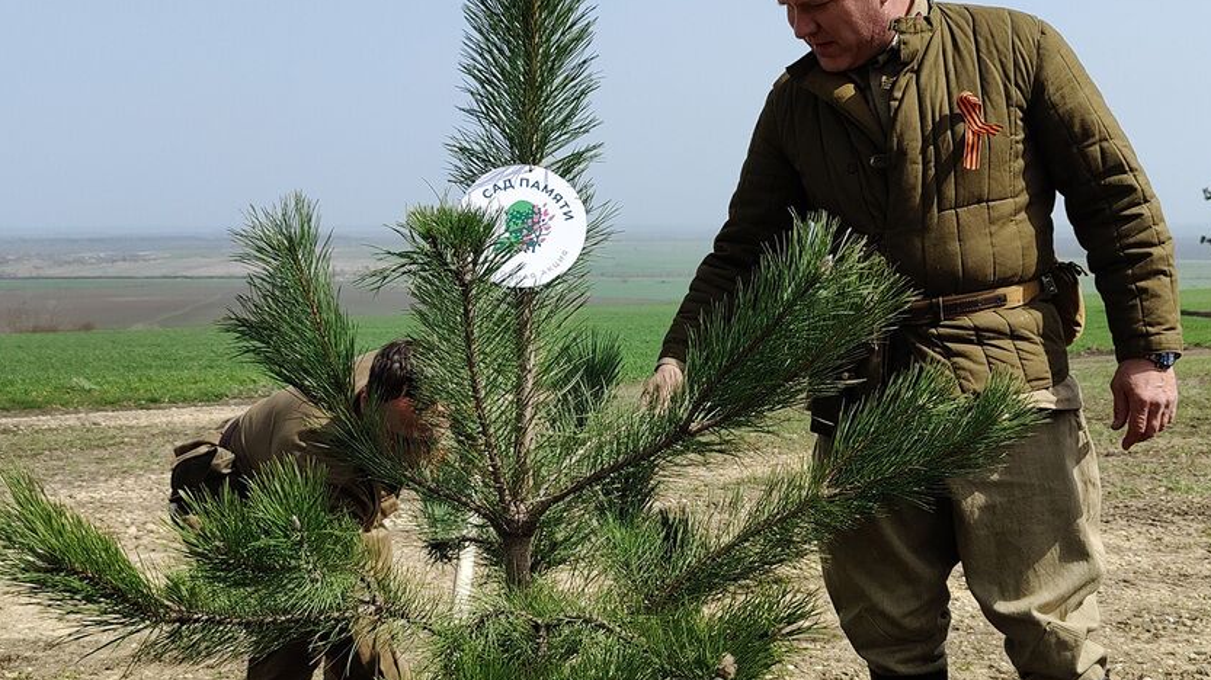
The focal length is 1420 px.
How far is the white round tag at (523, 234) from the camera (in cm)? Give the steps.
Endpoints: (462, 205), (585, 206)
True size ≈ 18.2 cm
Apparent size = √((585 − 462)² + (206 − 205)²) = 123 px
Distance = focal length × true size / apparent size = 1420 × 18.2 / 123 = 210.1 cm
